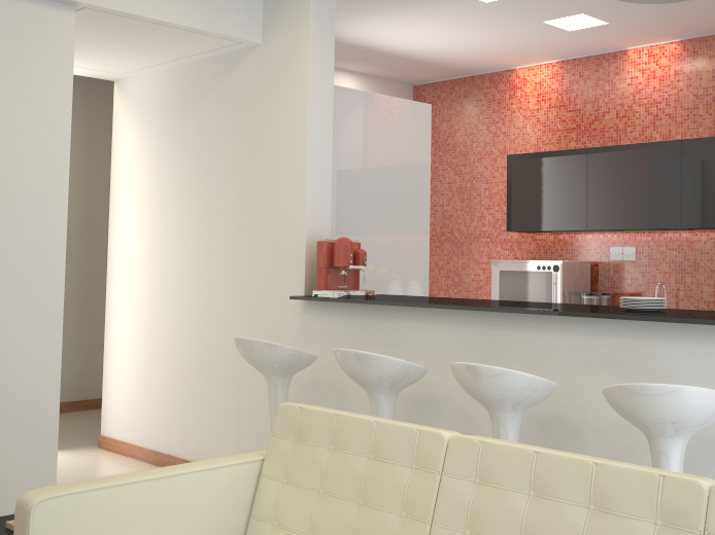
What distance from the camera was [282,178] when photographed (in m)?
5.48

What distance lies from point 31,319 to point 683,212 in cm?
442

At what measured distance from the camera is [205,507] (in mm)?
3013

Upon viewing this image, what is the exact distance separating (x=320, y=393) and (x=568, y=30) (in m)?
3.44

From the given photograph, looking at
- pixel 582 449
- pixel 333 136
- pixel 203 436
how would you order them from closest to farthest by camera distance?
pixel 582 449 < pixel 333 136 < pixel 203 436

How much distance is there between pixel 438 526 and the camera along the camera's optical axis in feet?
8.38

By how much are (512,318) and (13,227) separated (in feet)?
8.38

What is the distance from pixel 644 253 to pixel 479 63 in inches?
88.2

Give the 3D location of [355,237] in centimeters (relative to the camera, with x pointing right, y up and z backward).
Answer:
(-1, 20, -582)

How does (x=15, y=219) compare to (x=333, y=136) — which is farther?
(x=333, y=136)

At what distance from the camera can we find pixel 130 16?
16.8 ft

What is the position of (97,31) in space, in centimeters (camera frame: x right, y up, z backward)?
(-155, 141, -547)

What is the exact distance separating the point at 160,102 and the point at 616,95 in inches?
142

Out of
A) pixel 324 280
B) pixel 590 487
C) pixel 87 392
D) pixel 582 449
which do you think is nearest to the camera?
pixel 590 487

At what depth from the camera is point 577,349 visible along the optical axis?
3.95 m

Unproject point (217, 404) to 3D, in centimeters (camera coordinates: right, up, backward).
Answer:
(-88, -87, -593)

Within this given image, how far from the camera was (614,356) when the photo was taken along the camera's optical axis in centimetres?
381

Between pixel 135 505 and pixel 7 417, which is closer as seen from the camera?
pixel 135 505

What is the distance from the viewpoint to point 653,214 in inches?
263

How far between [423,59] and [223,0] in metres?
2.78

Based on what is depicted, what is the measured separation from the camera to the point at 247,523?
123 inches

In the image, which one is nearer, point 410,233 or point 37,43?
point 37,43

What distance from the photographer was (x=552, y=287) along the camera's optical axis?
7200 mm
